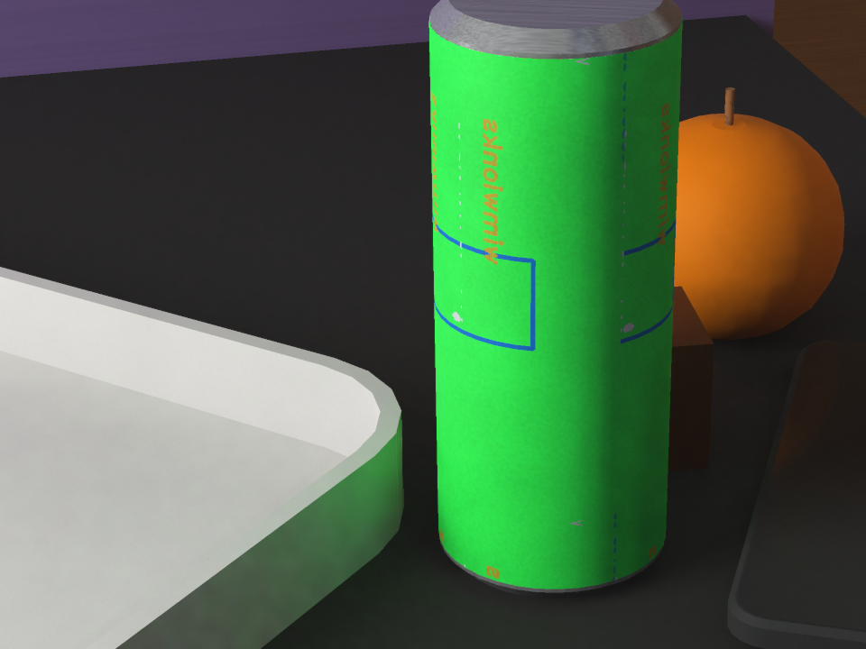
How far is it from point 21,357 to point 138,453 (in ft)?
0.226

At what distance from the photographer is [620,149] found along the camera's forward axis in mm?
451

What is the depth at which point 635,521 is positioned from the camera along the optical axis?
1.616ft

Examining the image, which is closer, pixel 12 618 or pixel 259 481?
pixel 12 618

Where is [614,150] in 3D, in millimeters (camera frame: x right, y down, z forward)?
(37, -36, 450)

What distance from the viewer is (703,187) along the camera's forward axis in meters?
0.584

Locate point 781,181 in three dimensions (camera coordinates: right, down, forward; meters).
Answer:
(0.093, -0.038, 0.585)

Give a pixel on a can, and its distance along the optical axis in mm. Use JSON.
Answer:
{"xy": [554, 286], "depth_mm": 461}

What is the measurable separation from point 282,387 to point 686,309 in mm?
104

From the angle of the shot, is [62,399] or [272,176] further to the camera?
[272,176]

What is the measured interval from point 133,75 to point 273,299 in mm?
217

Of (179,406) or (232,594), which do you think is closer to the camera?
(232,594)

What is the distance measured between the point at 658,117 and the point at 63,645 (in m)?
0.171

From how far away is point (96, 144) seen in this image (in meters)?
0.768

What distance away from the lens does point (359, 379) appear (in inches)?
21.29

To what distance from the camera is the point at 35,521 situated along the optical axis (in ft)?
1.730

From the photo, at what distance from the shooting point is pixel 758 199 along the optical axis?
1.908 feet

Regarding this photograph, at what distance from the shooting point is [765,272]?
585mm
